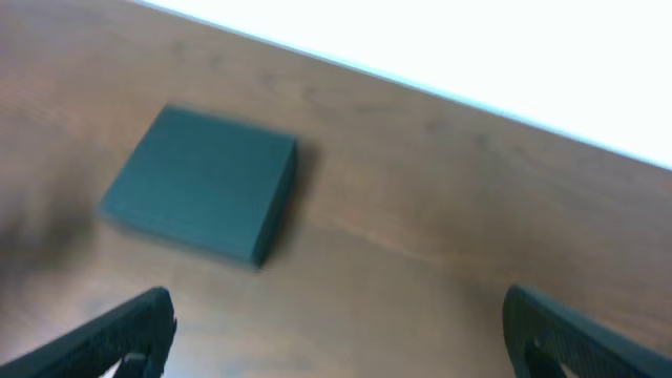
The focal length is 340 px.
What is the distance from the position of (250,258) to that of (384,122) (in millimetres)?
360

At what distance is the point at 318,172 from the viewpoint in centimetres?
56.4

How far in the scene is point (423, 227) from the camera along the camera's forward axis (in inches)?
20.86

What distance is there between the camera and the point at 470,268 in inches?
19.78

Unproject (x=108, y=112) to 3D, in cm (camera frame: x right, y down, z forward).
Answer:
(-38.9, -12.9, 58.6)

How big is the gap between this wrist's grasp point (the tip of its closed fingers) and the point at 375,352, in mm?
387

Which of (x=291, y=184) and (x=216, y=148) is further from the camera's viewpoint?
(x=291, y=184)

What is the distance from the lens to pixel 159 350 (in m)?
0.09

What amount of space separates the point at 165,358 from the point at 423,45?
64.7 cm

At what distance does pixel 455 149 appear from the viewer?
0.61 metres

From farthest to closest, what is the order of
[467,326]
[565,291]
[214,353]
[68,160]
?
[68,160]
[565,291]
[467,326]
[214,353]

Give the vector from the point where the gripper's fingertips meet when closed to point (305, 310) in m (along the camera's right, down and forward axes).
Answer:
(-0.037, 0.129, 0.359)

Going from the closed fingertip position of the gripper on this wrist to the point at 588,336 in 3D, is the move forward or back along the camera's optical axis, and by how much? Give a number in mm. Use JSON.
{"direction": "back", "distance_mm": 30}

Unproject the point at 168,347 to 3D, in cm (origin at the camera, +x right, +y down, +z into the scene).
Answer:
(-4.7, 4.5, 9.6)

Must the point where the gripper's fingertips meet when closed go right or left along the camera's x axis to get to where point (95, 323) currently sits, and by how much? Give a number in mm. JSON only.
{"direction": "left", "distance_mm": 50}

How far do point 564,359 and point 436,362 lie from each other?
0.42 metres

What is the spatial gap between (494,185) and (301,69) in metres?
0.42

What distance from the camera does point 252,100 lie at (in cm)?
62.9

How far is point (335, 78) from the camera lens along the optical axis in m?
0.68

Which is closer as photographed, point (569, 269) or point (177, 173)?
point (177, 173)

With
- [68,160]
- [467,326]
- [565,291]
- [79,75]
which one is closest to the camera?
[467,326]

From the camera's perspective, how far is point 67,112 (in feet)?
1.90

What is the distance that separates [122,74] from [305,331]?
0.57 metres

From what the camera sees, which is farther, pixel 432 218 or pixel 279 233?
pixel 432 218

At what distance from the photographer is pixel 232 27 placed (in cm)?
72.8

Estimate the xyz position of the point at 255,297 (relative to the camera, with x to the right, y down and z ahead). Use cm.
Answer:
(-10.3, 14.7, 45.5)

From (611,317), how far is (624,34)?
1.355ft
